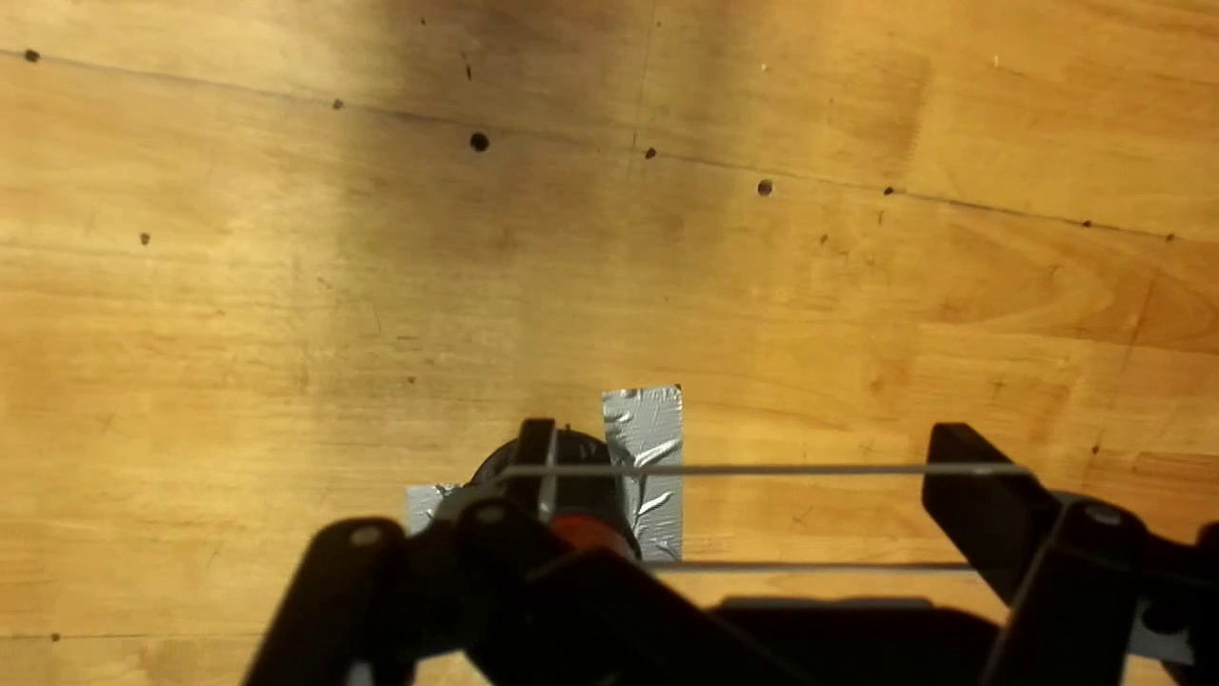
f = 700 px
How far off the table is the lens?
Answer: Approximately 37.9 centimetres.
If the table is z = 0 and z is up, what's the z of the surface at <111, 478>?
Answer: Approximately 0.0 centimetres.
